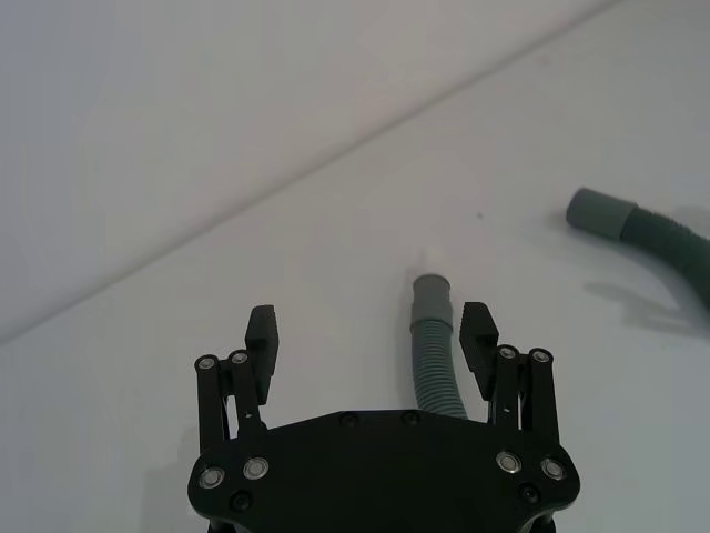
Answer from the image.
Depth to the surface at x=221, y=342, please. 29.5 cm
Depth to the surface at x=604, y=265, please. 29.6 cm
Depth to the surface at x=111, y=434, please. 25.5 cm
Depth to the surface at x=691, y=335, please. 25.3 cm
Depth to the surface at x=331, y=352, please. 28.3 cm
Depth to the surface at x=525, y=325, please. 27.8 cm
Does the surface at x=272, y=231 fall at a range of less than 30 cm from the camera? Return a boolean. false
